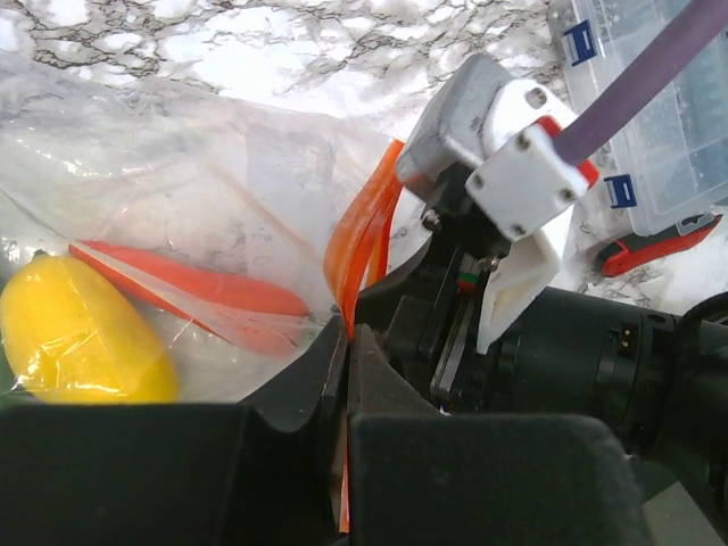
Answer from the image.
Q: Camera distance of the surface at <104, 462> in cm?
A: The depth is 3.1 centimetres.
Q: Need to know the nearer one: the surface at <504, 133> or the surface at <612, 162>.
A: the surface at <504, 133>
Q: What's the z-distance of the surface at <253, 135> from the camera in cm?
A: I'd say 29.2 centimetres.
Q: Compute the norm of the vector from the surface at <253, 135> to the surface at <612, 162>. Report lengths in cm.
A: About 27.9 centimetres.
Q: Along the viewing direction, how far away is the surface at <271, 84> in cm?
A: Estimated at 29.4 centimetres.
